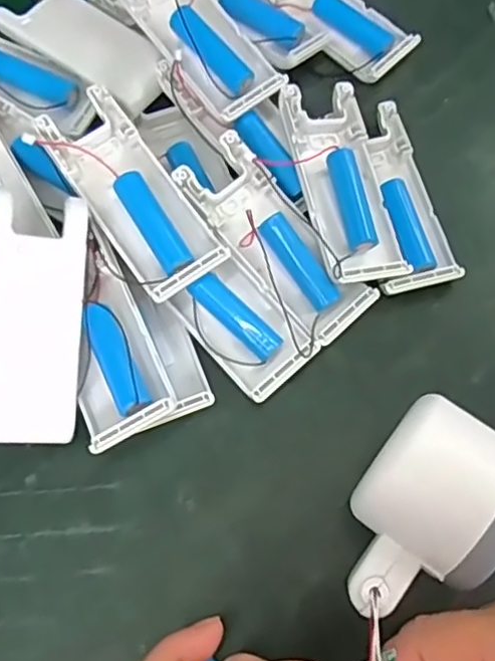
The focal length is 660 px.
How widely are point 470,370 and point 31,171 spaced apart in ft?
0.756

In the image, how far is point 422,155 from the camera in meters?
0.340

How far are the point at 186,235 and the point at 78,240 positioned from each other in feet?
0.156

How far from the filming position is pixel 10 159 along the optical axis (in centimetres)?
31.3

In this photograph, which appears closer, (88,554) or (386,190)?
(88,554)

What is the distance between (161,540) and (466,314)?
0.176 meters

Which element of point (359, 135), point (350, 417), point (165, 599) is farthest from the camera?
point (359, 135)

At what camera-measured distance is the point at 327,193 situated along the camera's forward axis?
1.050 feet

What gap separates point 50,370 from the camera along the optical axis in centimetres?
27.5

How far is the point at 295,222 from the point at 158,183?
2.63 inches

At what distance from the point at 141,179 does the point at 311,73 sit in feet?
0.442

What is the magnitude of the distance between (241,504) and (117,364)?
80mm

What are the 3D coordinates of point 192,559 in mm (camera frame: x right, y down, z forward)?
(-23, 95, 272)

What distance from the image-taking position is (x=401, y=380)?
303 millimetres

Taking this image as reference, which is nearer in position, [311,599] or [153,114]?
[311,599]

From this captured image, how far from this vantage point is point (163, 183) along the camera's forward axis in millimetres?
305

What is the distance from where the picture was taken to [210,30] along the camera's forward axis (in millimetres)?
326

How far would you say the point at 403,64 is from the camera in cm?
36.8

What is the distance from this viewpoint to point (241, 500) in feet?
0.924

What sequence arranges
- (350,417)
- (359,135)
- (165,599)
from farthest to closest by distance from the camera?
(359,135) → (350,417) → (165,599)

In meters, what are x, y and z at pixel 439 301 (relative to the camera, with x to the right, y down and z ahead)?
(0.093, -0.014, 0.316)

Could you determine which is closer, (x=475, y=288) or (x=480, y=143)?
(x=475, y=288)

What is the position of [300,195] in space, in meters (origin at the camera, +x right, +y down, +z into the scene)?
(0.026, -0.066, 0.321)
